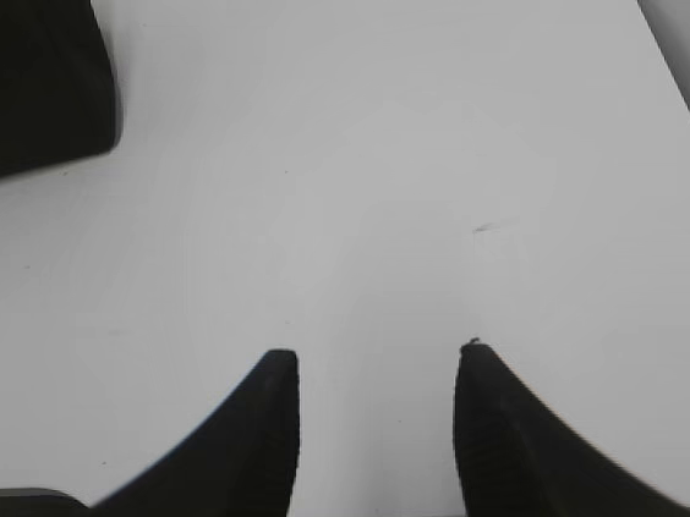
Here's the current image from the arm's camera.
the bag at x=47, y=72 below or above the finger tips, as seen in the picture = above
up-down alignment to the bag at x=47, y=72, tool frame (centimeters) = up by 3.2
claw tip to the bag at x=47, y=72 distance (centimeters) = 33.8
